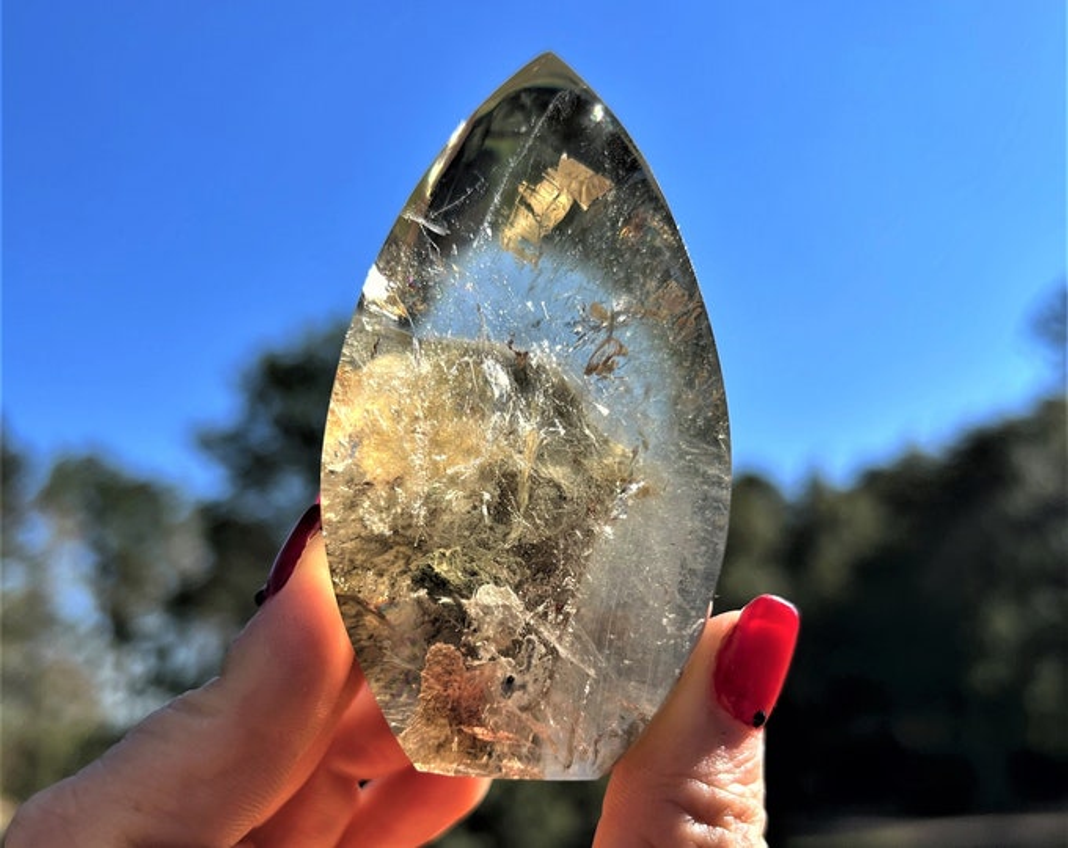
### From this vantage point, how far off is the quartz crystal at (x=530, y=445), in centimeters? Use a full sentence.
The quartz crystal at (x=530, y=445) has a depth from the camera of 16.8 cm.

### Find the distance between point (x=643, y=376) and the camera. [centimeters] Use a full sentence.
Along the camera's viewing axis, point (x=643, y=376) is 16.9 cm out.

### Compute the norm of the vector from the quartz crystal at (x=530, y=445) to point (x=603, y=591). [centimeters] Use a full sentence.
The distance from the quartz crystal at (x=530, y=445) to point (x=603, y=591) is 2.1 cm.

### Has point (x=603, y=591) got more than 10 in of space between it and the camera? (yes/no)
No

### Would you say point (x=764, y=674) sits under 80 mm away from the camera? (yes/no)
No

